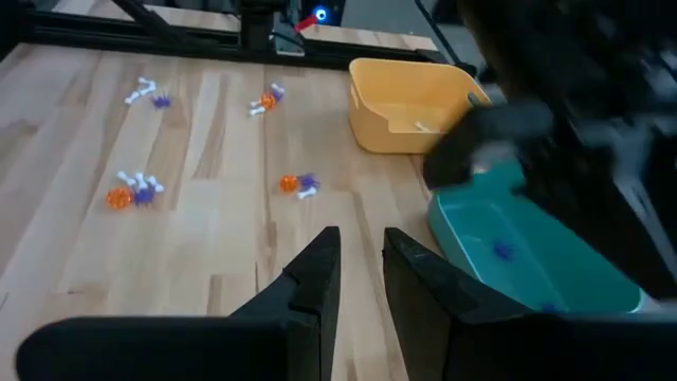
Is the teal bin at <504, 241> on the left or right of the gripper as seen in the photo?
right
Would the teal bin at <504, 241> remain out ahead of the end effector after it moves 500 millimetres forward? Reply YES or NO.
NO
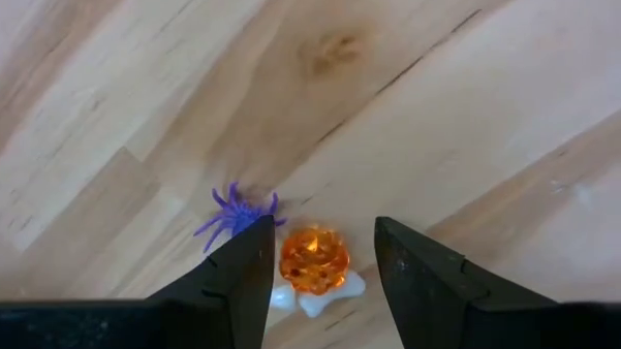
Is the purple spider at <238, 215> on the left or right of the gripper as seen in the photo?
left
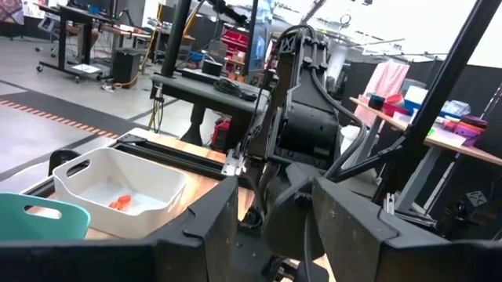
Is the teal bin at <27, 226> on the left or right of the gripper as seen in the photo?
left
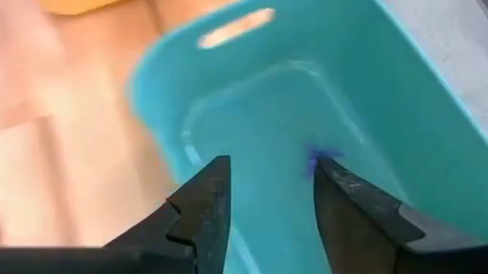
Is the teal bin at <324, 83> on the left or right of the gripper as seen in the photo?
right
